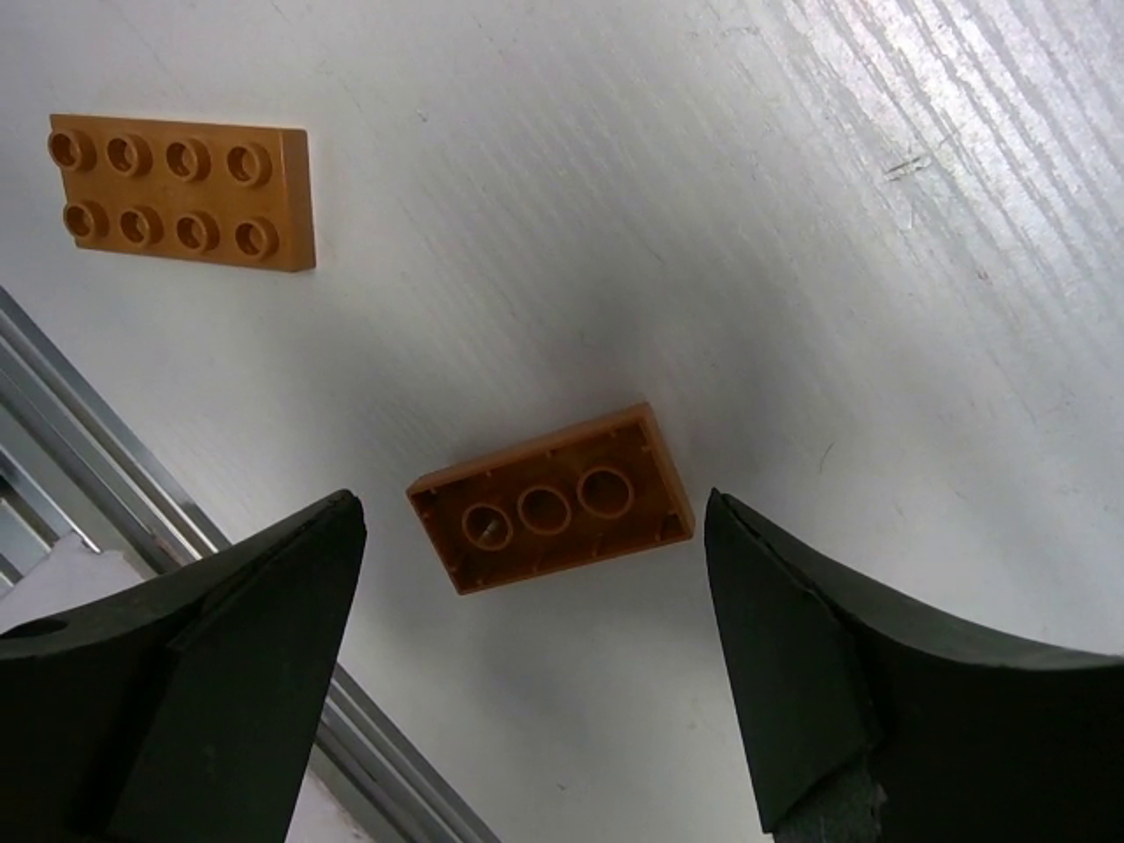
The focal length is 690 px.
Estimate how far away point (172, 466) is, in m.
0.204
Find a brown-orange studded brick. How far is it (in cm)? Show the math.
Location: (587, 492)
Endpoints: (530, 442), (570, 567)
Size in pixels = √((570 − 530)² + (567 − 442)²) = 131 px
Real size ≈ 3.2 cm
Depth = focal length × real size / size in pixels = 690 × 3.2 / 131 = 16.9 cm
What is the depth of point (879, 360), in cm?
14.2
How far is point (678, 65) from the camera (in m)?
0.131
